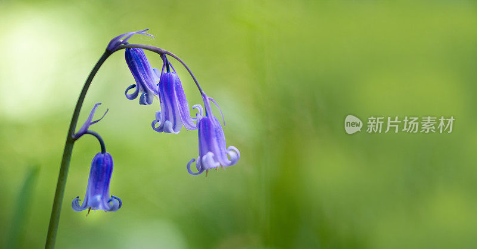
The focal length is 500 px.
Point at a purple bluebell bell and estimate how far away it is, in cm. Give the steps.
Location: (212, 143)
Edges: (208, 97), (214, 167)
Size in the image = √((214 - 208)² + (167 - 97)²) = 70 px
Real size ≈ 2.0 cm
Distance from the camera = focal length · real size / size in the image = 500 · 2.0 / 70 = 14.3 cm
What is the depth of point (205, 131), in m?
0.141
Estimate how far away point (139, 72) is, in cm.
14.8
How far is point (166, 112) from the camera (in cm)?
14.3
